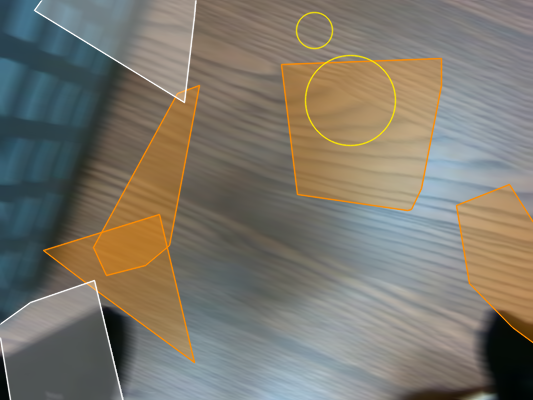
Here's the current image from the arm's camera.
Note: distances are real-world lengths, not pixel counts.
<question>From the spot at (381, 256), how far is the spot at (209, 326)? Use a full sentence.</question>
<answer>The 3D distance between the spot at (381, 256) and the spot at (209, 326) comes to 5.8 in.</answer>
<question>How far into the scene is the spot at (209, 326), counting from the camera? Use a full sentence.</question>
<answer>Judging by eye, the spot at (209, 326) is 11.6 in from the camera.</answer>
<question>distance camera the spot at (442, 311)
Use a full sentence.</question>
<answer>The spot at (442, 311) has a depth from the camera of 10.6 in.</answer>
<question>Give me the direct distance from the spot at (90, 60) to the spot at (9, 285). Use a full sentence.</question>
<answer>Going straight from the spot at (90, 60) to the spot at (9, 285) covers 6.0 in.</answer>
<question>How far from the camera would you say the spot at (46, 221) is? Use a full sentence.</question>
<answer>Measured from the camera, the spot at (46, 221) is 10.1 in away.</answer>
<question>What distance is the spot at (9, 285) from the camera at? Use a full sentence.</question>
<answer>In camera coordinates, the spot at (9, 285) has a depth of 9.7 in.</answer>
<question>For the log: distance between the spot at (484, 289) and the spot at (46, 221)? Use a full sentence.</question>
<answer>The real-world distance between the spot at (484, 289) and the spot at (46, 221) is approximately 12.7 in.</answer>
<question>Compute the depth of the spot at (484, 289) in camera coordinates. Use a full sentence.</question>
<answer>The camera depth at the spot at (484, 289) is 10.4 in.</answer>
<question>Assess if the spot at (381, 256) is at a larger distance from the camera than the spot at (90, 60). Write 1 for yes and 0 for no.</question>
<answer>1</answer>
